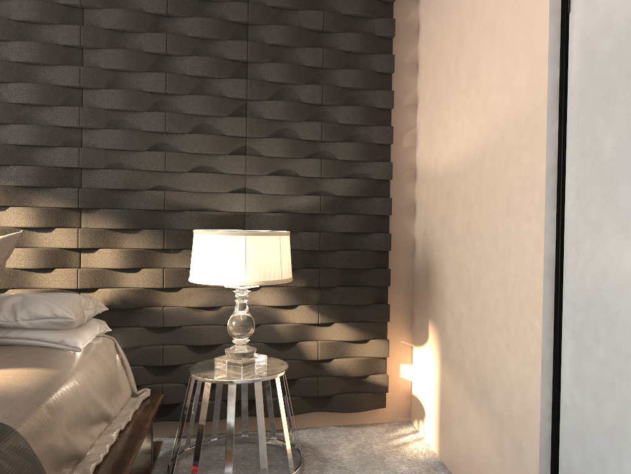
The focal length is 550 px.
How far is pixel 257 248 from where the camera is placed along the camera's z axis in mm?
2395

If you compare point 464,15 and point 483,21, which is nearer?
point 483,21

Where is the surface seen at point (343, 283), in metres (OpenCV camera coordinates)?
(0.16, 0.26, 3.07)

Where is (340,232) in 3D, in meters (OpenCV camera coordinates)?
(0.14, -0.03, 3.05)

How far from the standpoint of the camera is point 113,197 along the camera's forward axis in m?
2.91

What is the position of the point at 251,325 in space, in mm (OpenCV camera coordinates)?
(-288, 404, 2567)

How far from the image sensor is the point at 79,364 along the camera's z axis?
231 cm

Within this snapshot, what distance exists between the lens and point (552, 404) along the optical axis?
1.72 meters

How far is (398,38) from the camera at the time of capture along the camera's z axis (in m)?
3.13

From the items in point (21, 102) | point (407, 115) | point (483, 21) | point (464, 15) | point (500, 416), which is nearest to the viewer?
point (500, 416)

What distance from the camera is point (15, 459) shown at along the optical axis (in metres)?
1.52

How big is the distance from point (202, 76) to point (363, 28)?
3.01ft

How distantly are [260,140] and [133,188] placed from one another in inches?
26.9

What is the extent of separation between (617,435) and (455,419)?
3.66 feet

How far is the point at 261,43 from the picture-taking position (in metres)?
2.96

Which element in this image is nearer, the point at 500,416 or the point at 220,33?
the point at 500,416

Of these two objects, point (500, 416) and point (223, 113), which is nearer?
point (500, 416)

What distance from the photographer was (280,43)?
9.71 feet

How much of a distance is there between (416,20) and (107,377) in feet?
8.05

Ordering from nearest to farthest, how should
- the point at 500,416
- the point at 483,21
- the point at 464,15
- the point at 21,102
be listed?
the point at 500,416
the point at 483,21
the point at 464,15
the point at 21,102

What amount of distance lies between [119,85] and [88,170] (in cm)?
45

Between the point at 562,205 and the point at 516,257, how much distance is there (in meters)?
0.29

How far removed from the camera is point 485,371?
215cm
